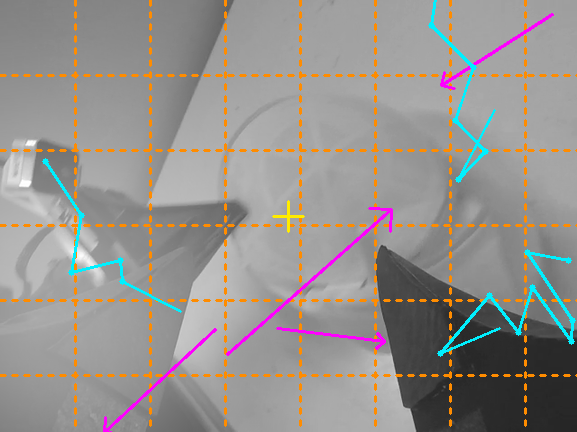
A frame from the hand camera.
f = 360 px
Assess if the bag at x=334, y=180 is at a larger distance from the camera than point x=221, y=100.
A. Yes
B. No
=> B.
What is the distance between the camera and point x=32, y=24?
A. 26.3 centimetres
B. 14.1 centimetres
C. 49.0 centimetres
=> C.
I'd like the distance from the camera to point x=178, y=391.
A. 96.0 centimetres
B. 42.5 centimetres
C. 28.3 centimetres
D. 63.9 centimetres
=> B.
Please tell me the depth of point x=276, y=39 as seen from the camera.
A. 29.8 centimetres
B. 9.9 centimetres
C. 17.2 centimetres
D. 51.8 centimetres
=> D.
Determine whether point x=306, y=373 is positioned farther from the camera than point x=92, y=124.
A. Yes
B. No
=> B.
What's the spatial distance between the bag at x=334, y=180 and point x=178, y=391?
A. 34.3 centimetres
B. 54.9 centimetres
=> A.
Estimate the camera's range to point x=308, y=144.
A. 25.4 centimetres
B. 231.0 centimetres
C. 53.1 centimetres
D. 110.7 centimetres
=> A.
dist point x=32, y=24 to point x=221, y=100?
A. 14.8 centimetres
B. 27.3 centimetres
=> B.
